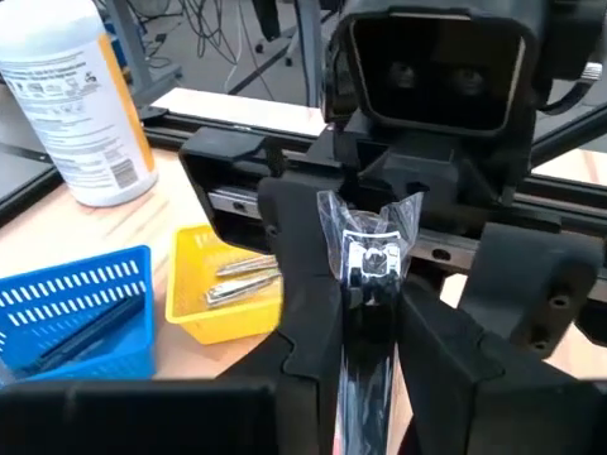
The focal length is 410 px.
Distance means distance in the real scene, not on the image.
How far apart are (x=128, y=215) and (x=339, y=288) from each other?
1.529 ft

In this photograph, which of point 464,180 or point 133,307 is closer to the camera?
point 464,180

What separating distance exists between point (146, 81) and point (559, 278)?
305.6cm

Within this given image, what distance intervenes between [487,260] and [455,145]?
0.040m

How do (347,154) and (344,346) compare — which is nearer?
(344,346)

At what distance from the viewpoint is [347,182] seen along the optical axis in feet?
0.451

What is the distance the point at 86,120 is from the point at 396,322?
0.455 m

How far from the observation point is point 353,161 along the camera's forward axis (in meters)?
0.140

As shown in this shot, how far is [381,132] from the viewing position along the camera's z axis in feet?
0.457

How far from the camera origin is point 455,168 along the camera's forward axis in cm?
12.2

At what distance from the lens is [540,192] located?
466 mm

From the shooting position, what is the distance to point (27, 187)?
0.540m

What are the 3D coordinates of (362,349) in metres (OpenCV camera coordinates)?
(0.015, 0.030, 0.100)

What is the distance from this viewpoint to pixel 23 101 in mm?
439

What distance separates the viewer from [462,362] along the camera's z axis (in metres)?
0.062

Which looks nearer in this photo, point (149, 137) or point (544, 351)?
point (544, 351)

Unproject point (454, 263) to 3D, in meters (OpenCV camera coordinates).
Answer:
(0.051, 0.012, 0.135)

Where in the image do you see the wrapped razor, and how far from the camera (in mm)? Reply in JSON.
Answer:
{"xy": [369, 258], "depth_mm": 100}
